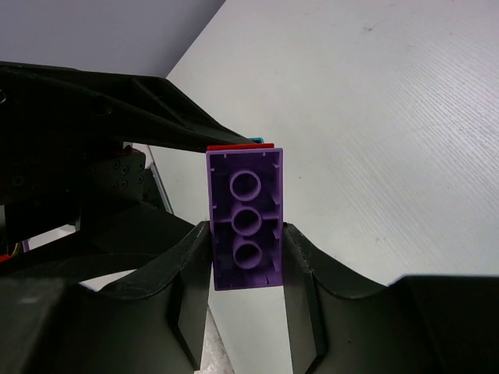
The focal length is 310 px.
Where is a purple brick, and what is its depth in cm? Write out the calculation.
Pixel: (245, 177)
Endpoints: (244, 150), (250, 288)
Size in the image = sqrt((250 - 244)**2 + (288 - 150)**2) = 138 px
True size ~ 6.2 cm
Depth = focal length * true size / size in the image = 310 * 6.2 / 138 = 13.9 cm
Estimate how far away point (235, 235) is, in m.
0.139
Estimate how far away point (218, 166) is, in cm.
13.1
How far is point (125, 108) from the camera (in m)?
0.136
